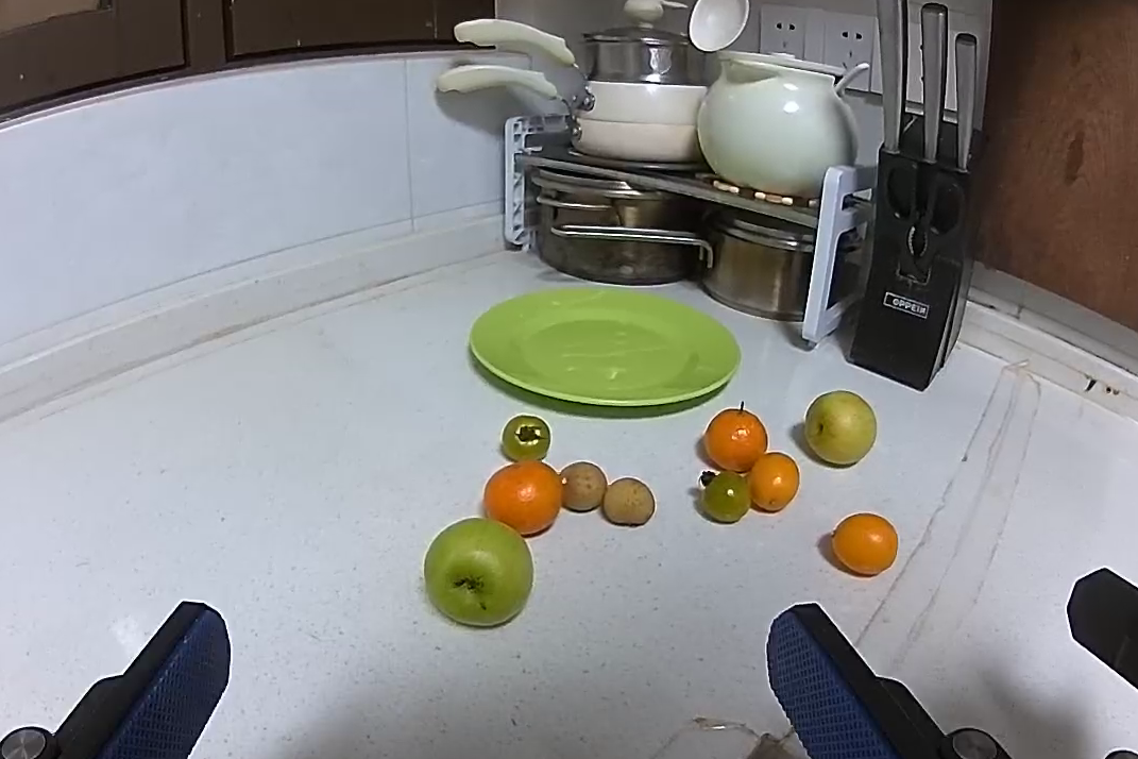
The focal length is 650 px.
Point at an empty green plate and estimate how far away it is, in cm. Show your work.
Location: (605, 350)
Edge pixels: (466, 346), (740, 357)
Span in the image = sqrt((740 - 466)**2 + (357 - 346)**2) = 274 px
Real span ~ 21.8 cm
Distance = focal length * real span / span in the image = 650 * 21.8 / 274 = 51.7 cm
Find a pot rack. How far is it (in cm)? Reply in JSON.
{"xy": [829, 233], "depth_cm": 48.0}
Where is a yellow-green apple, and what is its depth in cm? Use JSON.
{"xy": [838, 427], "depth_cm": 37.6}
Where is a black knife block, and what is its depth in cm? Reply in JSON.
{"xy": [916, 297], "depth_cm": 46.6}
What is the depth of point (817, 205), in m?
0.515
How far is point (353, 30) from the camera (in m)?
0.621
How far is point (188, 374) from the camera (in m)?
0.522
